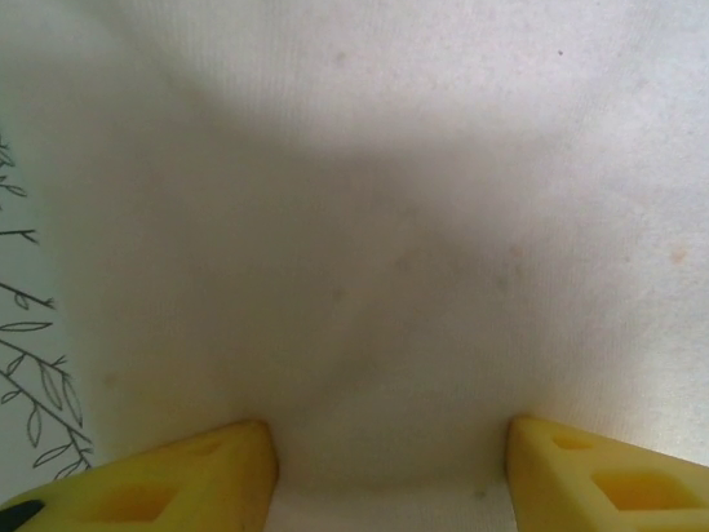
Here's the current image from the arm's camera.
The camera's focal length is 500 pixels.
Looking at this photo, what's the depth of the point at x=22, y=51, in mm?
84 millimetres
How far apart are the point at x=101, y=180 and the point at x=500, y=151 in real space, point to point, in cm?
7.0 centimetres
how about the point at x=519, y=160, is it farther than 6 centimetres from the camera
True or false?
true
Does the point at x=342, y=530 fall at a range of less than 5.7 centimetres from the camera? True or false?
false
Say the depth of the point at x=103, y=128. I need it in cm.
8.8 centimetres
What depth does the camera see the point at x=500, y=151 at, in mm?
87 millimetres
